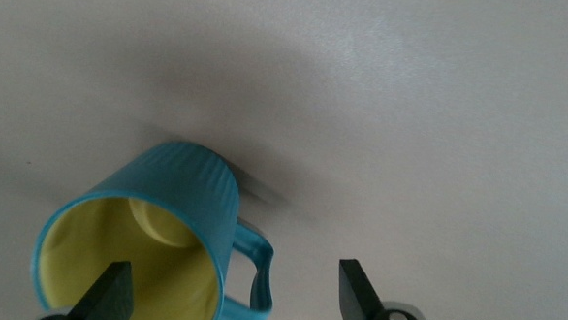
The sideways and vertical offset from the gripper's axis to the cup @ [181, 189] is 2 cm left and 3 cm up.
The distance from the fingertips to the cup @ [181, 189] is 4 cm.
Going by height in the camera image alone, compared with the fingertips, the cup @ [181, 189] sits higher.
